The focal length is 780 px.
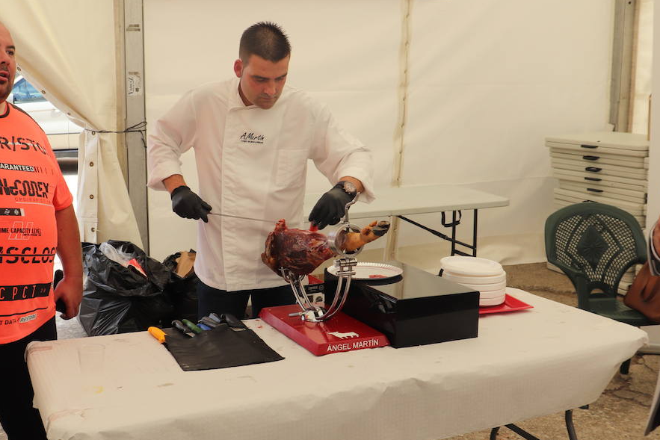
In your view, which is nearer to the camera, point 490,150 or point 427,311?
point 427,311

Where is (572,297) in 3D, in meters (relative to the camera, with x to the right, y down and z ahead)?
(1.66, 0.54, 5.52)

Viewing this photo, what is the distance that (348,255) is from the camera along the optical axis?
2167 mm

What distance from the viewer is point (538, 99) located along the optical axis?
610 cm

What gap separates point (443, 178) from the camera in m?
5.82

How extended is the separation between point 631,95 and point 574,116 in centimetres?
53

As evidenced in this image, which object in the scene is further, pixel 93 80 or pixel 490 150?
pixel 490 150

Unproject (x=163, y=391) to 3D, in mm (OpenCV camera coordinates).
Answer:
(-389, 400, 1781)

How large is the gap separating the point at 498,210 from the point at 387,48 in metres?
1.60

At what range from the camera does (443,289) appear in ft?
7.22

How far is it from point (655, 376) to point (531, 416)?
7.28ft

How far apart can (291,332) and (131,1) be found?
301cm

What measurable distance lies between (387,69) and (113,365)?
152 inches

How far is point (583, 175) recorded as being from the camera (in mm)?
5901

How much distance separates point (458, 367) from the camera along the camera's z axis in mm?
2000

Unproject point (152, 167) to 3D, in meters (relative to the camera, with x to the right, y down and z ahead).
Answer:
(-0.66, -0.20, 2.86)

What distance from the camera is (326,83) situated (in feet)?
17.1

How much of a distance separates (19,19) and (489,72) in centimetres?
332

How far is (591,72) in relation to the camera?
6.30 m

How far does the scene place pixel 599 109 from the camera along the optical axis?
6.41 meters

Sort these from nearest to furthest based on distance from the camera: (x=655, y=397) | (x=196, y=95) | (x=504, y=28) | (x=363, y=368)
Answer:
(x=655, y=397) → (x=363, y=368) → (x=196, y=95) → (x=504, y=28)

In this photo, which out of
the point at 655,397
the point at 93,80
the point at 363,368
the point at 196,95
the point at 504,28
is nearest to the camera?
the point at 655,397

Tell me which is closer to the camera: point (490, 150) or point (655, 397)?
point (655, 397)
